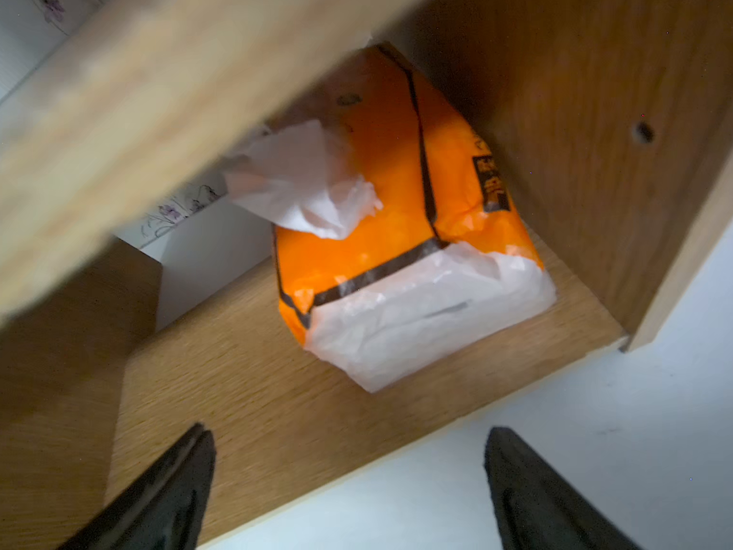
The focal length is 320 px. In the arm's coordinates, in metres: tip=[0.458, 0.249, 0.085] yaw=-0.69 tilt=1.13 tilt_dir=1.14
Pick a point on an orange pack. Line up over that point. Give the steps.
Orange pack: at (418, 151)
Spot straight below the gripper: (418, 466)
Gap right in the picture ≈ 0.039 m
Gap up in the picture ≈ 0.091 m
Picture right, in the arm's axes = (cos(yaw), sin(yaw)) = (cos(-0.69), sin(-0.69)) = (0.771, -0.637)
Picture up, in the arm's axes = (-sin(yaw), cos(yaw)) = (0.637, 0.771)
Move = gap right * picture right + gap up * picture up = 0.039 * (0.771, -0.637) + 0.091 * (0.637, 0.771) = (0.088, 0.045) m
Goal = tip + move = (0.458, 0.249) + (0.088, 0.045) = (0.546, 0.294) m
Length of the move = sqrt(0.088^2 + 0.045^2) = 0.099 m
Lined up already (within 0.02 m)? 0.099 >= 0.02, so no
